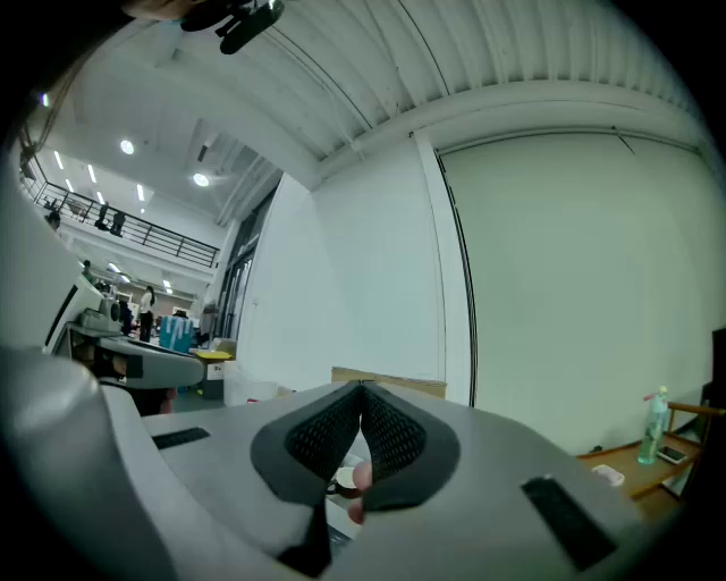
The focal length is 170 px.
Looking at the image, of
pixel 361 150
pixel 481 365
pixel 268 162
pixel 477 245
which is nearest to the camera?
pixel 481 365

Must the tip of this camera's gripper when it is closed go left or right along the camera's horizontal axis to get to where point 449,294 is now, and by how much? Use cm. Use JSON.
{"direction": "right", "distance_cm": 36.5}

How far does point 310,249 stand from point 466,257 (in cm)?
115.7

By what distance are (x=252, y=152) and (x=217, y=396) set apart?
4.743 m

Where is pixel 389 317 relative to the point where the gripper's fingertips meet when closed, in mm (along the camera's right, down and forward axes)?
(131, 53, 722)

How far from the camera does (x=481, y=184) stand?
2.901 feet

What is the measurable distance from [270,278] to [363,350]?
53.61 inches

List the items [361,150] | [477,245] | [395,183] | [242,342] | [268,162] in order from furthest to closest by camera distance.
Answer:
1. [268,162]
2. [242,342]
3. [361,150]
4. [395,183]
5. [477,245]

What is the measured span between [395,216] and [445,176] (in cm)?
54.5

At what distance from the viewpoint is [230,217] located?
444.5 centimetres

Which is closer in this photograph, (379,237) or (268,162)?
(379,237)

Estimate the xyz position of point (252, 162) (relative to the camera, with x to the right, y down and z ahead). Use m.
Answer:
(-2.650, -3.146, 3.033)

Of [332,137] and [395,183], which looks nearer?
[395,183]

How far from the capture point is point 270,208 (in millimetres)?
2426

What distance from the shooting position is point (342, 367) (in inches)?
35.51

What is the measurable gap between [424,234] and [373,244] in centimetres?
30.8

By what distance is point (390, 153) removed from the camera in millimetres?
1162

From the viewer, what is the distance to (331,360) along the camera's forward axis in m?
0.952

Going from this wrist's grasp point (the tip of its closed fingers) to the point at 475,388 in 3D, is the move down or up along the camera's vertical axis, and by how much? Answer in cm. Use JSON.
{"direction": "down", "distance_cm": 37.3}

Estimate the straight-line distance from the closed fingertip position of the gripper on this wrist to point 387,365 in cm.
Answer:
72.2

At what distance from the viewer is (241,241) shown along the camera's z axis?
402.5 centimetres

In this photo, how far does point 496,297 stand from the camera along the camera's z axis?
0.723 meters

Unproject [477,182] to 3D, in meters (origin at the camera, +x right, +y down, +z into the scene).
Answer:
(0.756, -0.762, 0.906)

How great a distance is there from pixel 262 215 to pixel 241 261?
1225 mm

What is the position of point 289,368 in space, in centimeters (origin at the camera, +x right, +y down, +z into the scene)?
(-54.5, 53.2, 114.5)

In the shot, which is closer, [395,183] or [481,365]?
[481,365]

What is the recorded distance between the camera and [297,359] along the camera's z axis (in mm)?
1119
